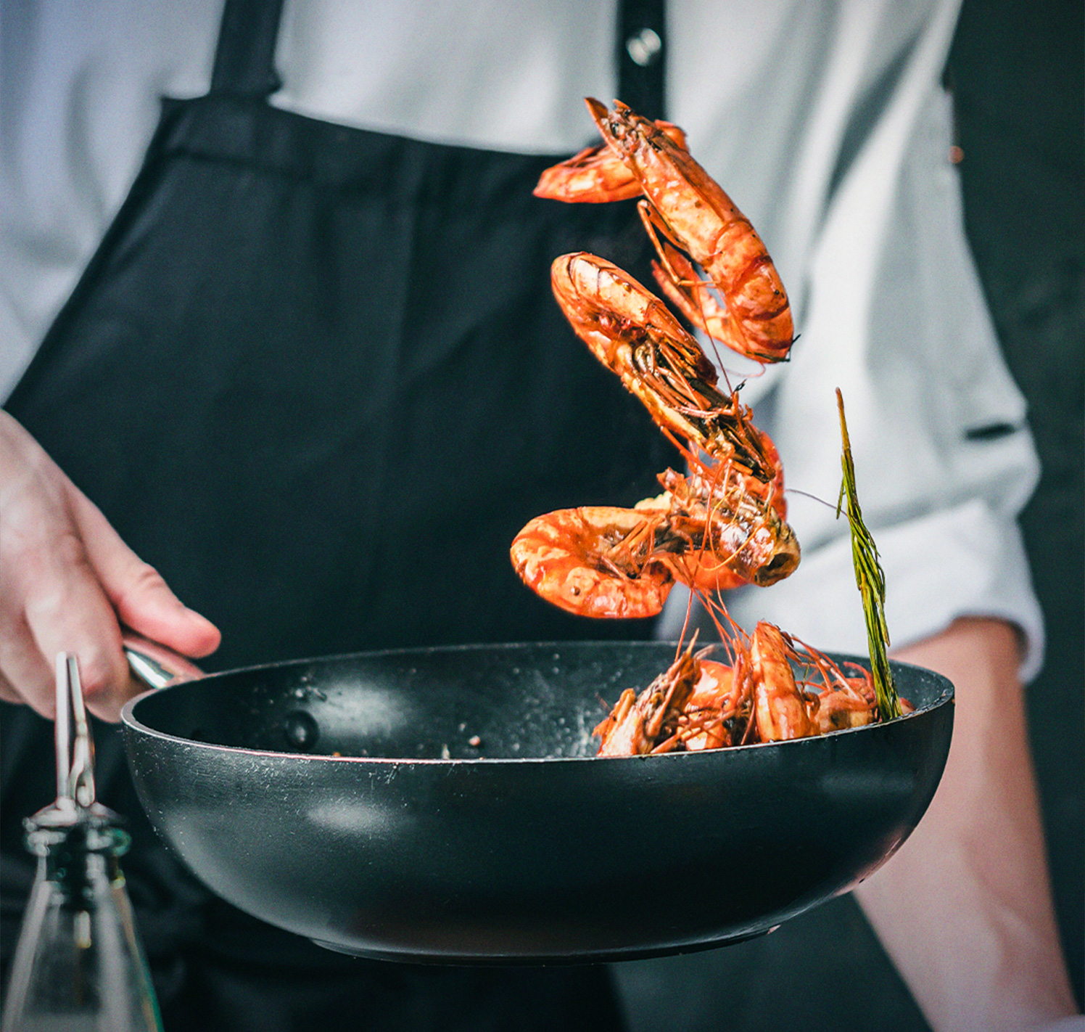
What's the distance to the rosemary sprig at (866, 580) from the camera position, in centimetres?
around 54.8 centimetres
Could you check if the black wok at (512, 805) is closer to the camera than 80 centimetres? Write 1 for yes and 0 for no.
1
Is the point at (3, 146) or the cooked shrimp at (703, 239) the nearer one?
the cooked shrimp at (703, 239)
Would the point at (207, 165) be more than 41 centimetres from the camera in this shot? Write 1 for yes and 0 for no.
1
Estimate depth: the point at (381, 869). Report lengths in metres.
around 0.452 metres
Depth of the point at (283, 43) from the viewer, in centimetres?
around 82.7 centimetres
